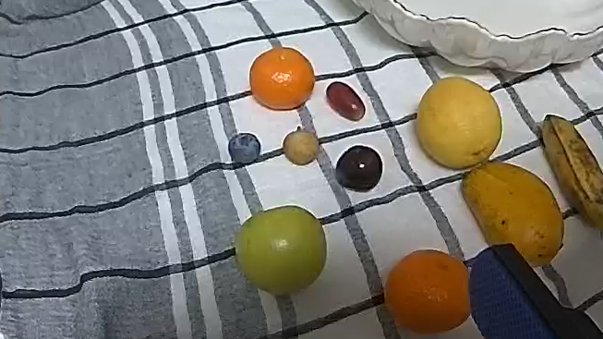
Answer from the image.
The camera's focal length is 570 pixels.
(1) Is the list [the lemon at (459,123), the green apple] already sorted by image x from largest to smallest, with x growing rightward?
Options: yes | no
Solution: yes
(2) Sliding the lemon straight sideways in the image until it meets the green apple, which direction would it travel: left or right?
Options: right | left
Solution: left
